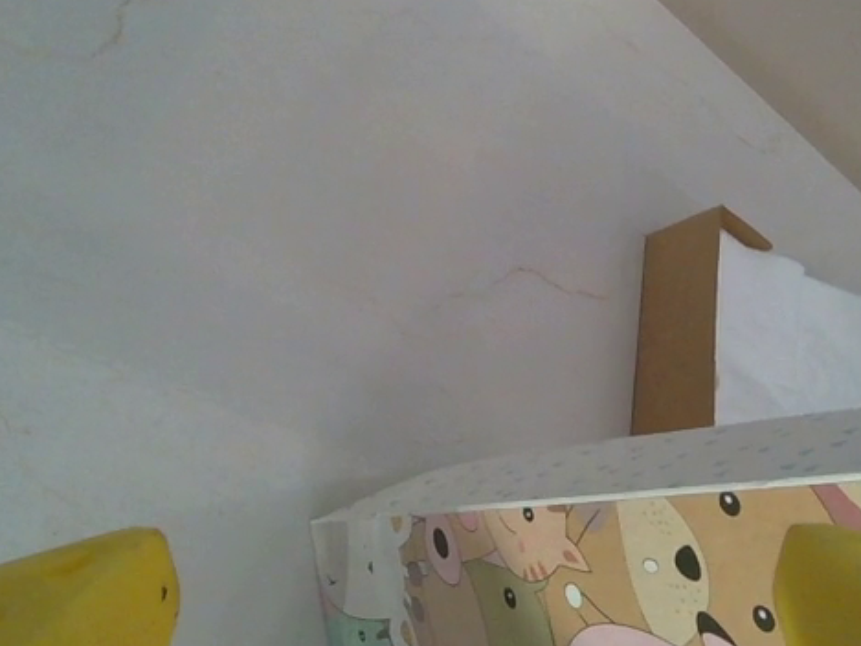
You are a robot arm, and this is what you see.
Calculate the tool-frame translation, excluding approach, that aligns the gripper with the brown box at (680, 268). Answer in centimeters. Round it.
13 to the right, then 10 down

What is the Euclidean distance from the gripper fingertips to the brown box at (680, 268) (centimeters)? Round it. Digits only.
37

